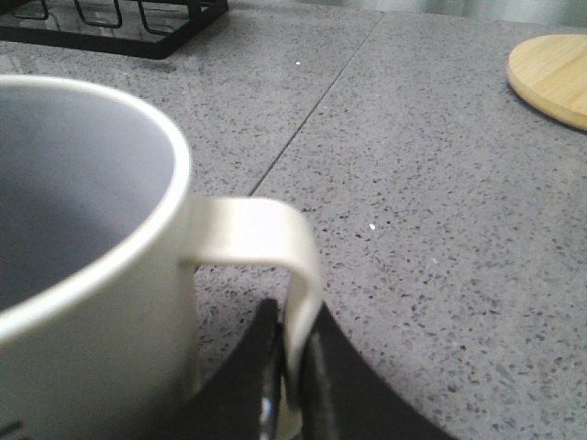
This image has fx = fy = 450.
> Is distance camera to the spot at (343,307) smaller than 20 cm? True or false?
True.
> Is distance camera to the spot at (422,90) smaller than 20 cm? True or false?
False.
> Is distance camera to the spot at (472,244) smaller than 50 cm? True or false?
True.
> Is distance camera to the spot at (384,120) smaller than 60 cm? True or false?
True.
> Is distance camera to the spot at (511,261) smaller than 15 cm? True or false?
False.
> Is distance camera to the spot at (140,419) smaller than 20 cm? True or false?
True.
